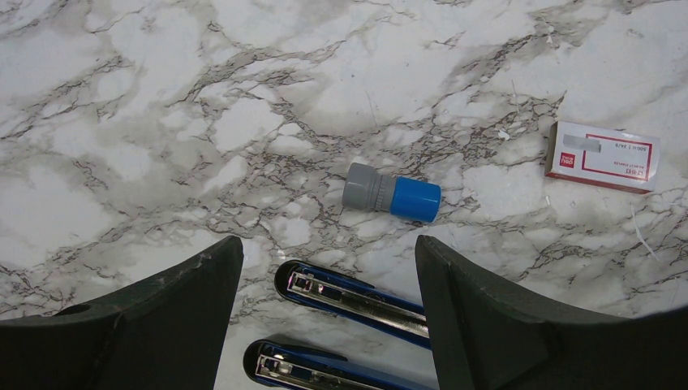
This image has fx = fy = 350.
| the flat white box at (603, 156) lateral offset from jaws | Right by 0.187 metres. |
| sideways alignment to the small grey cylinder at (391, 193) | Right by 0.038 metres. |
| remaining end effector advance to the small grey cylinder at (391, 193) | 0.074 metres. |
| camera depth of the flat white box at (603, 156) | 0.243 metres. |
